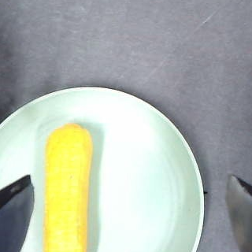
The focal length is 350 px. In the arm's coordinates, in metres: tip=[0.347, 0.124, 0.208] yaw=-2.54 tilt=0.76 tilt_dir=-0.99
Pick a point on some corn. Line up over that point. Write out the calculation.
Corn: pixel (67, 206)
Where the gripper would land: (123, 228)
Error right in the picture ~ -0.046 m
Error up in the picture ~ 0.013 m
Picture right, in the arm's axes = (cos(yaw), sin(yaw)) = (cos(-2.54), sin(-2.54)) = (-0.824, -0.566)
Picture up, in the arm's axes = (-sin(yaw), cos(yaw)) = (0.566, -0.824)
Move = error right * picture right + error up * picture up = -0.046 * (-0.824, -0.566) + 0.013 * (0.566, -0.824) = (0.045, 0.015) m
Target = tip + move = (0.347, 0.124) + (0.045, 0.015) = (0.392, 0.139) m
Length of the move = sqrt(0.045**2 + 0.015**2) = 0.047 m
Lined up already (within 0.02 m)? 0.047 >= 0.02, so no
